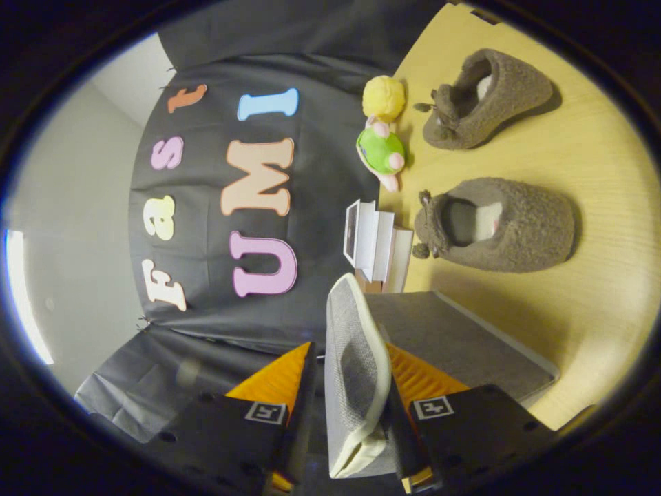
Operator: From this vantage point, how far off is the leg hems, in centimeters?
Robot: I don't see the leg hems anywhere in the frame.
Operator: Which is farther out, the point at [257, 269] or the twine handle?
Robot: The camera can't see the twine handle from here.
Operator: How far away does the plush toy sit from the point where this was shot, in centimeters?
Robot: It's 42 centimetres away.
Operator: Say which is more distant from the camera: the point at [429, 381] or the point at [304, 209].
Robot: Probably the point at [304, 209].
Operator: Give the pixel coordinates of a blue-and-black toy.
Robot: No blue-and-black toy in view, so I can't say.
Operator: Can you tell how far the point at [513, 285] is from the camera, in centimeters?
Robot: Depth: 17 centimetres.
